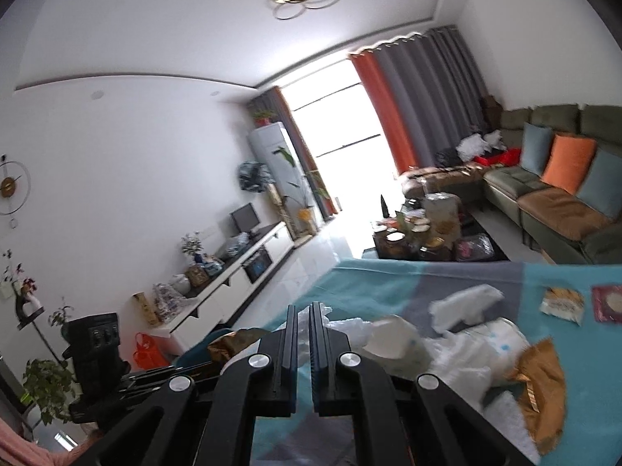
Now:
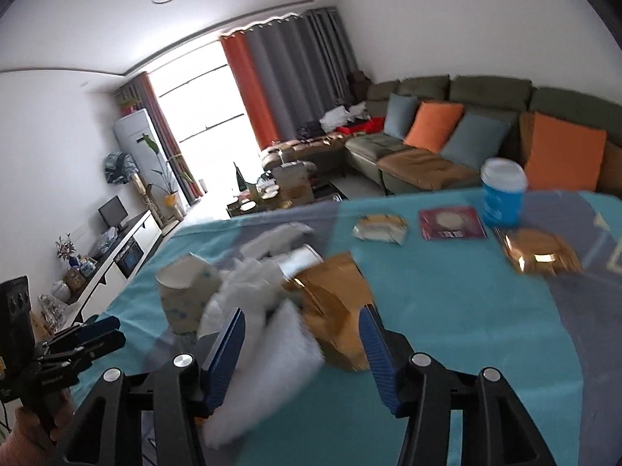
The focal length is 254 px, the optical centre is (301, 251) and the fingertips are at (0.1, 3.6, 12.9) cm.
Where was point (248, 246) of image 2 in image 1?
[438, 305]
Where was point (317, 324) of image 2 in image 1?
[528, 417]
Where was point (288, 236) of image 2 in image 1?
[482, 303]
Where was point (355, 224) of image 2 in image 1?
[543, 297]
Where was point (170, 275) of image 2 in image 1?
[377, 342]
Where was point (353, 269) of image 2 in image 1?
[555, 358]
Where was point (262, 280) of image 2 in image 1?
[485, 366]
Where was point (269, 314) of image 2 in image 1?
[485, 400]
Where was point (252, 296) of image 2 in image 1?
[477, 384]
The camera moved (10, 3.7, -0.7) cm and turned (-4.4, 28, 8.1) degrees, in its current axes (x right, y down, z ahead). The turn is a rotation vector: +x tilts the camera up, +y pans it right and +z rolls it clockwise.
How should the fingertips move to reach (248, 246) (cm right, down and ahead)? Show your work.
Same point in image 1: (438, 305)
Lens distortion: too large to triangulate
Estimated depth ≈ 34.1 cm
Right of the camera = (x - centre x) · depth / focal length = (248 - 301) · 34.1 / 254 = -7.1 cm
Down from the camera = (y - centre y) · depth / focal length = (246 - 251) · 34.1 / 254 = -0.7 cm
From the fingertips = (right, down, depth) - fingertips = (-7.1, -0.7, 34.1) - (0.1, 3.6, 12.9) = (-7.2, -4.3, 21.2) cm
Between the fingers? no
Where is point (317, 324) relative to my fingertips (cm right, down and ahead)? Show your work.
Same point in image 1: (528, 417)
Lens distortion: too large to triangulate
Estimated depth ≈ 18.2 cm
Right of the camera ≈ 1.2 cm
Down from the camera ≈ 5.4 cm
From the fingertips = (right, down, depth) - fingertips = (1.2, 5.4, 18.2) - (0.1, 3.6, 12.9) = (1.1, 1.8, 5.3) cm
Between the fingers? no
